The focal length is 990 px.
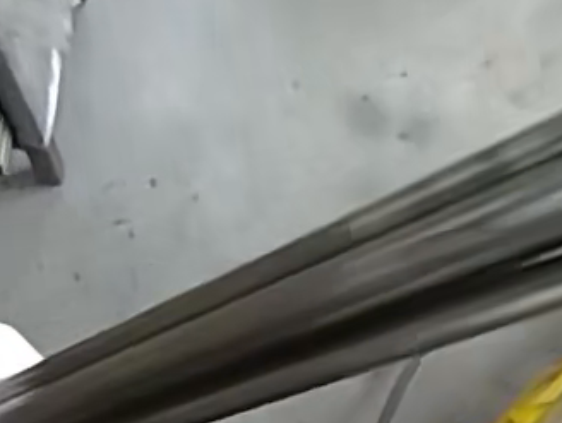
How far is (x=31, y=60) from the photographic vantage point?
35.90 inches

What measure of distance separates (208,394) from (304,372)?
36 mm

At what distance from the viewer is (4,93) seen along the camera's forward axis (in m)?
0.900

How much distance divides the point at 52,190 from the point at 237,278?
856 mm

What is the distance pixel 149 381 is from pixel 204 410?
0.021 metres

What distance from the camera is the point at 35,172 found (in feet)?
3.681

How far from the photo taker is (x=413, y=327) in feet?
0.917

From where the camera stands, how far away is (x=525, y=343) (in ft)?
3.473

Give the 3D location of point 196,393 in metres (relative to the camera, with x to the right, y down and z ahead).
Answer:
(-0.028, 0.060, 0.321)

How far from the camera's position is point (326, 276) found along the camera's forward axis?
27.8 cm

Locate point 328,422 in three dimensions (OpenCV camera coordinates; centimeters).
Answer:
(5.3, 23.9, 111.1)

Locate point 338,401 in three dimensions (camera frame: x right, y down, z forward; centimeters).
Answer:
(6.6, 21.9, 112.9)

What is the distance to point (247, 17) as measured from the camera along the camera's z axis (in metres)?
1.223

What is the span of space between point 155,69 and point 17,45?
33.3cm

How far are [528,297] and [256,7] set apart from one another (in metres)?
1.008

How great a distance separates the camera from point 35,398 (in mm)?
354

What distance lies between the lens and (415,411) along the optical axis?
3.524 ft
